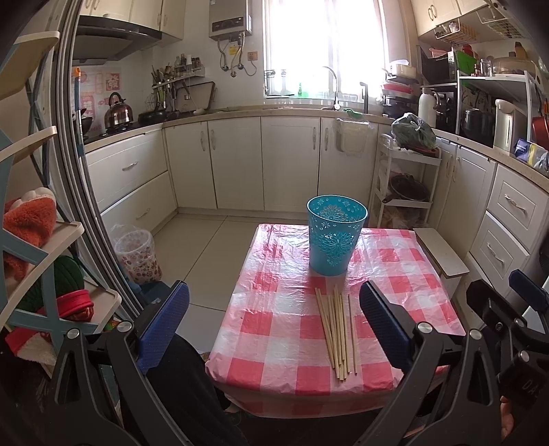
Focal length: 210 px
> How much is the width of the blue perforated plastic holder seen at <335, 235>? Use a full sentence.
The real width of the blue perforated plastic holder seen at <335, 235> is roughly 113 mm.
> Please, the length of the blue perforated plastic holder seen at <335, 235>? Use a full sentence.
In the real world, the longest dimension of the blue perforated plastic holder seen at <335, 235> is about 192 mm.
> Now determine: the blue perforated plastic holder seen at <335, 235> or the lined waste bin seen at <137, 254>, which is farther from the camera? Use a full sentence.
Seen from the camera, of the blue perforated plastic holder seen at <335, 235> and the lined waste bin seen at <137, 254> the further one is the lined waste bin.
> Between the red-and-white checked cloth seen at <275, 319> and the trolley seen at <407, 203>, which is at greater depth? Use a full sentence.
Given the red-and-white checked cloth seen at <275, 319> and the trolley seen at <407, 203>, the farther one from the lens is the trolley.
